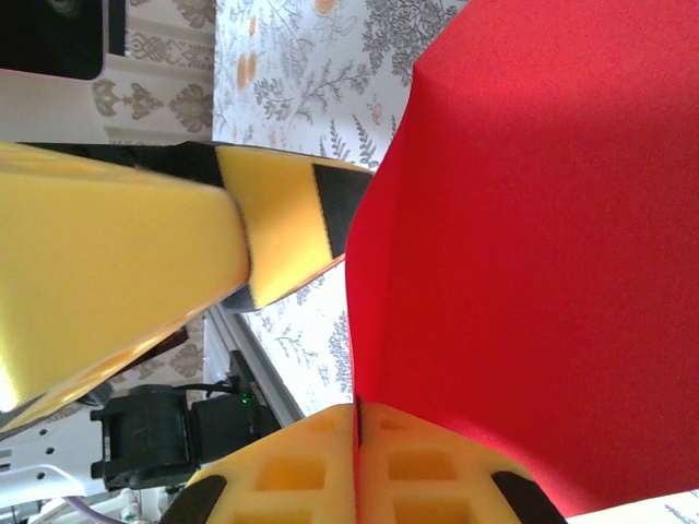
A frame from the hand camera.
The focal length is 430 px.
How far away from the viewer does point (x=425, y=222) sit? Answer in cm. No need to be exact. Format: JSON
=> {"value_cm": 16}
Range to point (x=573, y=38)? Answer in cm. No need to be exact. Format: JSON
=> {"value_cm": 13}
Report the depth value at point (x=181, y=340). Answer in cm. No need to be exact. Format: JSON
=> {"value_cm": 15}
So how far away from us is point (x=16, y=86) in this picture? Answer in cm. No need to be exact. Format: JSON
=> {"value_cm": 12}
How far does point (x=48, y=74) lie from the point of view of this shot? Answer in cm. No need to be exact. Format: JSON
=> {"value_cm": 12}
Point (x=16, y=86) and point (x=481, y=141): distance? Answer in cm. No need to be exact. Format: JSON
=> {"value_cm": 14}
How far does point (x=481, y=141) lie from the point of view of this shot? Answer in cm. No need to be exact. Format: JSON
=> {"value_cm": 15}
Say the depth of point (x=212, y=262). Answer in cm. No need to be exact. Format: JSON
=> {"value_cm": 7}
